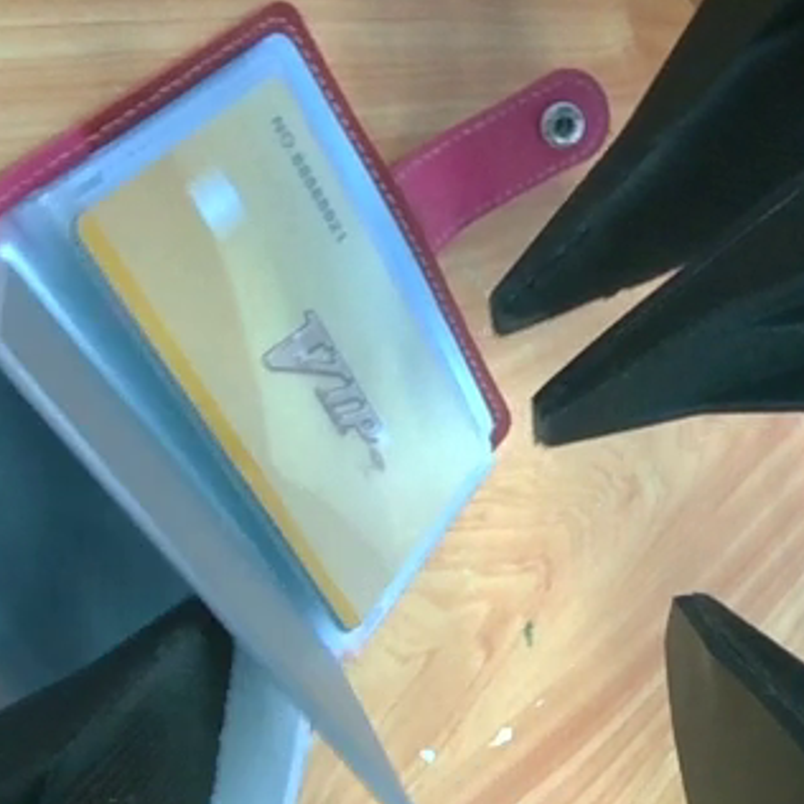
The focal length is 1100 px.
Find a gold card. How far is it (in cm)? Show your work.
Pixel: (291, 332)
Endpoints: (180, 142), (438, 527)
Apparent size = sqrt((438 - 180)**2 + (527 - 142)**2) = 463 px
Real size ~ 8.6 cm
Distance from the camera = focal length * real size / apparent size = 1100 * 8.6 / 463 = 20.4 cm
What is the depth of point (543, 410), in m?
0.182
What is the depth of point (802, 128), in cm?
18.0
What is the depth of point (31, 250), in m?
0.158
